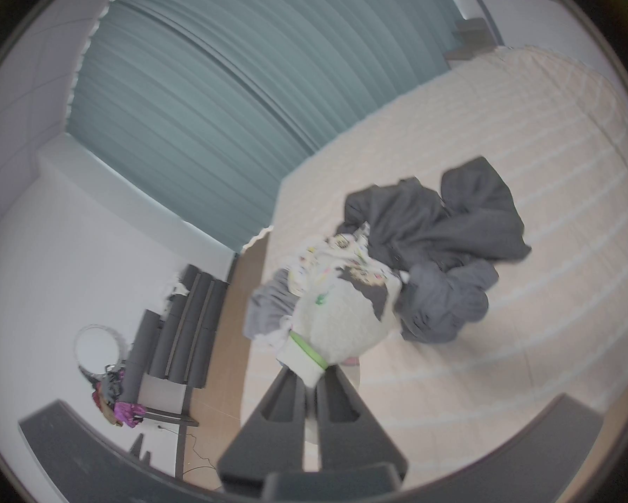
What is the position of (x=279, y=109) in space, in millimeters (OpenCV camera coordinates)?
(-246, -1062, 1136)

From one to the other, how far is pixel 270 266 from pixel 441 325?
64.3 centimetres

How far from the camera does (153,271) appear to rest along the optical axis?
158.0 centimetres

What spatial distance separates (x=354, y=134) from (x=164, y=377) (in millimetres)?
2320

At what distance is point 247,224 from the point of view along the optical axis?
6.679 feet

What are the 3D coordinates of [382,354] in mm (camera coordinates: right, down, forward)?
(127, 186, 291)

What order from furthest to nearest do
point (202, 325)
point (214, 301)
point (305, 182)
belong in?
point (214, 301), point (202, 325), point (305, 182)

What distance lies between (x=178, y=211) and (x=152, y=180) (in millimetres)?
461

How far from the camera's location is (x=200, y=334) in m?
1.505

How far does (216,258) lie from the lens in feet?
6.666

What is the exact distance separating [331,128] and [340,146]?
1.734 ft

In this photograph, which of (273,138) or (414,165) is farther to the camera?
(273,138)

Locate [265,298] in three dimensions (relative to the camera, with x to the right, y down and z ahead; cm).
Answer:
(-12.5, 12.0, 45.2)

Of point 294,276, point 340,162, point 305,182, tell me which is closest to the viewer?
point 294,276

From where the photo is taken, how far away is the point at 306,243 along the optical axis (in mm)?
606

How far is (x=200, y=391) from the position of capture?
1333mm

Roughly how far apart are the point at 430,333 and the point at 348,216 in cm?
36.1

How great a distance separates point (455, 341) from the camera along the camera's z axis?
226mm

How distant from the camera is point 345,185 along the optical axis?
2.221 ft

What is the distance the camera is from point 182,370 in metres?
1.194

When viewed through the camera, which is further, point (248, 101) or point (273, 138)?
point (273, 138)

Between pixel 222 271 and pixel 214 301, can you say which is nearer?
pixel 214 301

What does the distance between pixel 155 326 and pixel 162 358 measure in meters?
0.287
